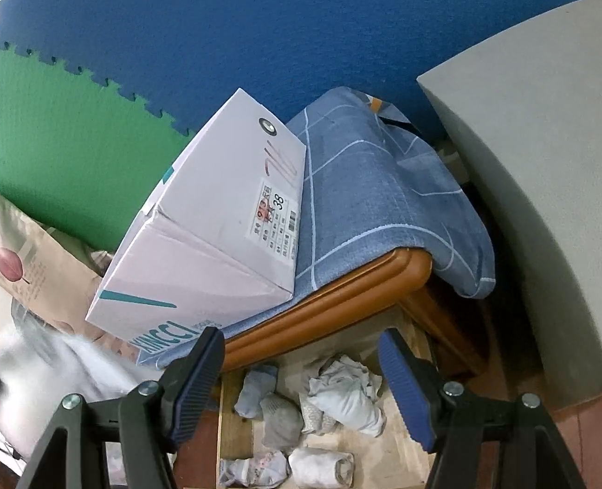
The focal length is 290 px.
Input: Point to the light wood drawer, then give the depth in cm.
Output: [412, 453], 25 cm
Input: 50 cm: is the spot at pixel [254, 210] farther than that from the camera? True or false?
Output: False.
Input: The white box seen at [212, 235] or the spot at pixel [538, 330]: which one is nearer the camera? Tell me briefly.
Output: The white box seen at [212, 235], I think.
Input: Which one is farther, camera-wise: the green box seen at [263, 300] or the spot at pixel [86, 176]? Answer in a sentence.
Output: The camera can't see the green box from here.
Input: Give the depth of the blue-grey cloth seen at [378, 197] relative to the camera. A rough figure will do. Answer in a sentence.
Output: It's 20 cm away.
